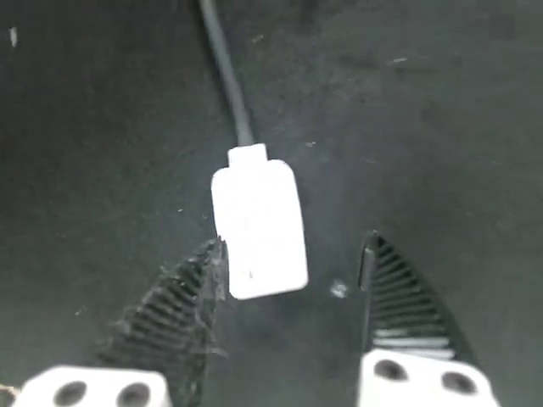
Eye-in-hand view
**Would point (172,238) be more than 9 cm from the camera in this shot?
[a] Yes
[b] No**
a

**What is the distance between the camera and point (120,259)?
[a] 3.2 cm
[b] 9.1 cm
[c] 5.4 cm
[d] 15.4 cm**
d

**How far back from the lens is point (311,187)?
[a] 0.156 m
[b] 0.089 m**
a

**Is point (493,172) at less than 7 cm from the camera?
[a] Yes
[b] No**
b

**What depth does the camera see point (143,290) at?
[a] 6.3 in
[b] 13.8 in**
a

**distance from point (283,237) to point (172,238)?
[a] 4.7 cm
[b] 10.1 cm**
a

